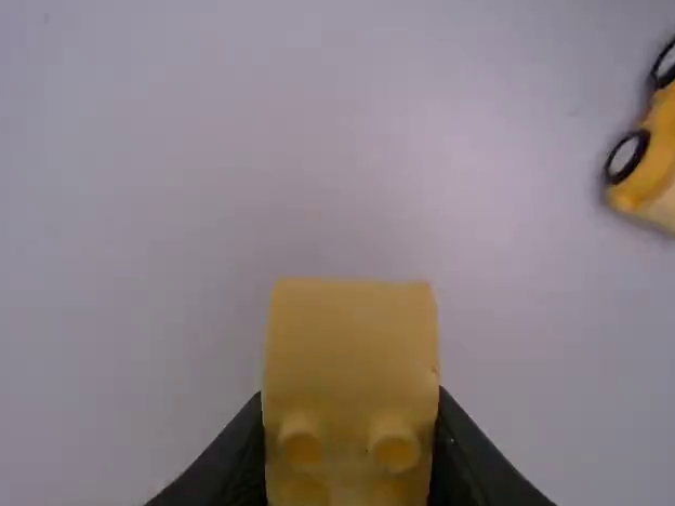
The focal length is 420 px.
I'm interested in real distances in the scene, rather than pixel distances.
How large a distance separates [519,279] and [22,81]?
0.300 metres

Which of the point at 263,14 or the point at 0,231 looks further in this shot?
the point at 0,231

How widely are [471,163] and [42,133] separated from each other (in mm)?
243

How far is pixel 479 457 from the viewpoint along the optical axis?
0.062m

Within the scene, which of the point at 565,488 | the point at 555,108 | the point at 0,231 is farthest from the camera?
the point at 0,231

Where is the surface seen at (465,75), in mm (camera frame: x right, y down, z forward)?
(66, -91, 215)

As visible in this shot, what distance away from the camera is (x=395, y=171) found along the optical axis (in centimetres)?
22.4

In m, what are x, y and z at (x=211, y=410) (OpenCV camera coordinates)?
(-0.075, 0.094, 0.253)

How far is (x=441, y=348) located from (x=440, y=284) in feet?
0.118

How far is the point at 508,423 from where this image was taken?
231mm

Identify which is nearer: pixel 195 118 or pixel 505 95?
pixel 505 95

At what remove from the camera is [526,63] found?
0.691ft

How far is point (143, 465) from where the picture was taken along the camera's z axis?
263 mm

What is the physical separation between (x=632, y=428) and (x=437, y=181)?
173 mm

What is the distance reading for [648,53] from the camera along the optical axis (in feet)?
0.667

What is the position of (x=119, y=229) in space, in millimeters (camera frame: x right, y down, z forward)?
(-127, -13, 248)

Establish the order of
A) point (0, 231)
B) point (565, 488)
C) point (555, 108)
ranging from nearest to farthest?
point (555, 108), point (565, 488), point (0, 231)

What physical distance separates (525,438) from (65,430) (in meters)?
0.280

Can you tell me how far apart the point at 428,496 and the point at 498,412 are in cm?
17.2

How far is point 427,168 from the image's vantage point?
0.222 m

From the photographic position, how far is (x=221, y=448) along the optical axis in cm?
6.6

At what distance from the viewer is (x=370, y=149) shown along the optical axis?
0.225 m

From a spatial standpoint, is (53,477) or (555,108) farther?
(53,477)
